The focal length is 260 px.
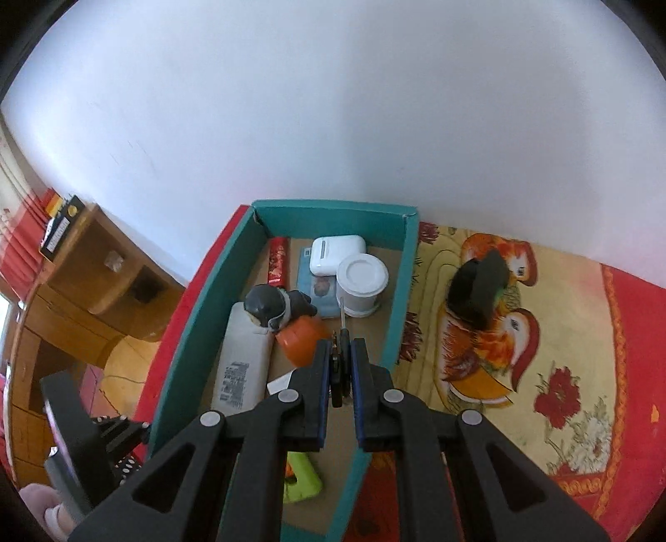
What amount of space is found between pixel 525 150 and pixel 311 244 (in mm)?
249

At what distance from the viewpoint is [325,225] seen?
26.3cm

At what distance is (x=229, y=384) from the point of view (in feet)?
0.690

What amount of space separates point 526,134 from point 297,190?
26.1cm

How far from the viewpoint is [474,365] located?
192 mm

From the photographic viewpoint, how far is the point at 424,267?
0.825 ft

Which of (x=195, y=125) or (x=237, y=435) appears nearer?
(x=237, y=435)

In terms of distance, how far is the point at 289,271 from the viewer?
0.914ft

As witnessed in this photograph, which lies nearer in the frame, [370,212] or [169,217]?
[370,212]

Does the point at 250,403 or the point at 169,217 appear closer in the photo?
the point at 250,403

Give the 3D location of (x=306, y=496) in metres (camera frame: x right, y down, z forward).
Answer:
(-0.027, 0.170, 0.147)

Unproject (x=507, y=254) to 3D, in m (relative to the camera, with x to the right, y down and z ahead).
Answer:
(0.184, -0.030, 0.235)

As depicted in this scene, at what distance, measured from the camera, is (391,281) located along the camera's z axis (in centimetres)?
24.3

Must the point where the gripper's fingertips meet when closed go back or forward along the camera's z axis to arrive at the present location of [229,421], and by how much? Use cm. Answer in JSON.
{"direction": "back", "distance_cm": 6.1}

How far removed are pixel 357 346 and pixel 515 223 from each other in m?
0.239

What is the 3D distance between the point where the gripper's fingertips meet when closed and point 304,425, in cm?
6.1

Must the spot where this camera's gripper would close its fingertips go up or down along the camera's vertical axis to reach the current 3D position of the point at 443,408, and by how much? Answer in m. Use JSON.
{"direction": "down", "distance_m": 0.069}

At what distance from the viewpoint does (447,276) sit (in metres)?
0.240

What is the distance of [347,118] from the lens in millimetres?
199

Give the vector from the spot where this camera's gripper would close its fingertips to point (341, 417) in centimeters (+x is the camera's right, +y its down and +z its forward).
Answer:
(0.0, 7.9, 6.5)

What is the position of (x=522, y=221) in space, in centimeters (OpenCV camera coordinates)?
(20.1, -6.6, 22.1)

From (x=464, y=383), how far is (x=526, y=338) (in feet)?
0.257

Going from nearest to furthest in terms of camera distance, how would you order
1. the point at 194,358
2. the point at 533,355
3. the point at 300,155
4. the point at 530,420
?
the point at 530,420 < the point at 533,355 < the point at 194,358 < the point at 300,155

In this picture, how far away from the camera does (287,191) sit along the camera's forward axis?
0.303m

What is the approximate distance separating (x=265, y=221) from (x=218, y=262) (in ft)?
0.252

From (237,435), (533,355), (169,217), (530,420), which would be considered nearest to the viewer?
(237,435)

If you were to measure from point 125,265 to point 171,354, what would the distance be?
0.836 metres
